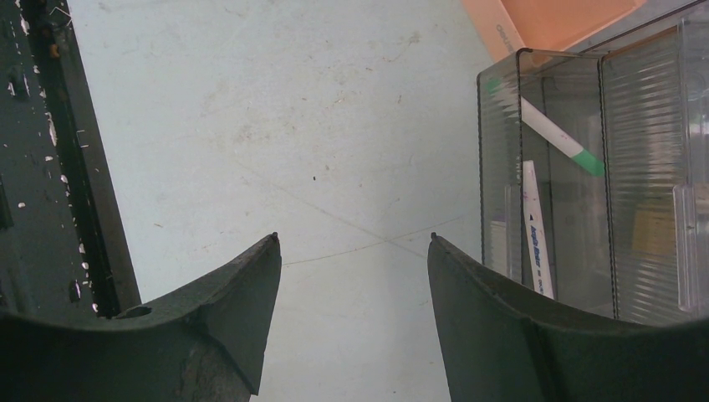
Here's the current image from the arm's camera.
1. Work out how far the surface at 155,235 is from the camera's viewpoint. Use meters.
0.284 m
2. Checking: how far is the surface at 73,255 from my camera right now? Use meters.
0.270 m
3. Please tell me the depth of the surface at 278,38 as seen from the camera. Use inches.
11.6 in
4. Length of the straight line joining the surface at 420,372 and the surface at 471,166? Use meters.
0.199 m
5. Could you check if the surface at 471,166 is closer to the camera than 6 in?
no
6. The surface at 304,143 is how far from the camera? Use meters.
0.305 m
